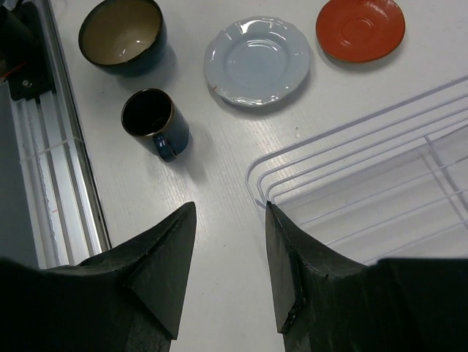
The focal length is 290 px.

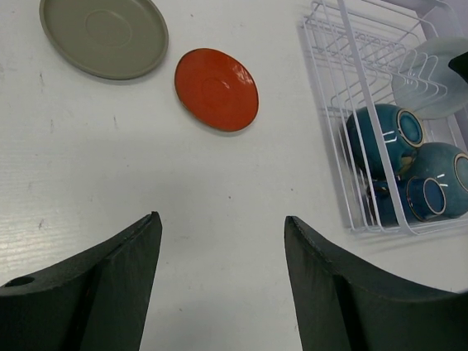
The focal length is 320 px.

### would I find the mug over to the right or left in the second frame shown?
right

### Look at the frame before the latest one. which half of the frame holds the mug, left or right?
left

